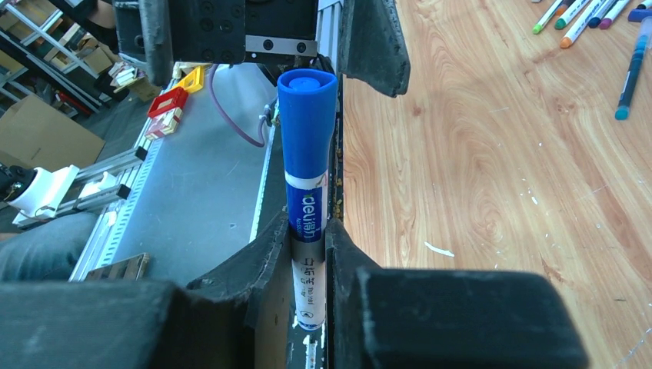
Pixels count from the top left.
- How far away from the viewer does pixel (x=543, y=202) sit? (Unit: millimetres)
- About 325 millimetres.
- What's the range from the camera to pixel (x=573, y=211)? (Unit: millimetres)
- I'd estimate 308 millimetres.
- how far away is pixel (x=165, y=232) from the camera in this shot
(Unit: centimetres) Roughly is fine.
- I'd say 59 centimetres.
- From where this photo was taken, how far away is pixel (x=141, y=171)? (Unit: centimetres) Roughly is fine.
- Roughly 76 centimetres.
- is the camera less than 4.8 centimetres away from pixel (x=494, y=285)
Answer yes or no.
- Yes.
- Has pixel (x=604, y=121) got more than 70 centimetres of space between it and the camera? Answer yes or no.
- No.
